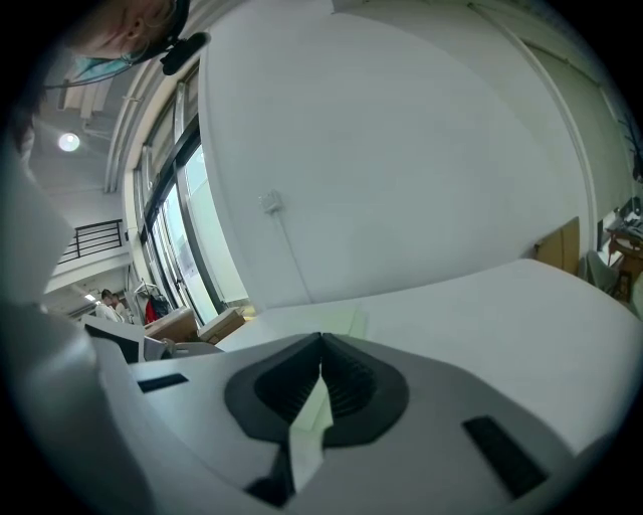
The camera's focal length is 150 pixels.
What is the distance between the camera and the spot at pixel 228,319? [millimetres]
roughly 746 millimetres
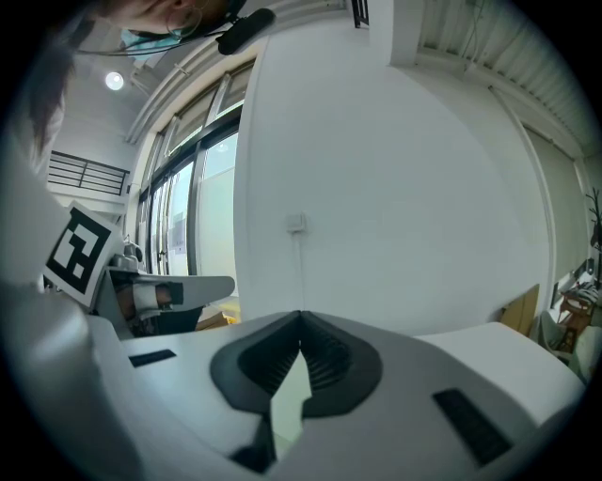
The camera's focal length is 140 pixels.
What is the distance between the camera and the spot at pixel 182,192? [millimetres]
roughly 1506 millimetres
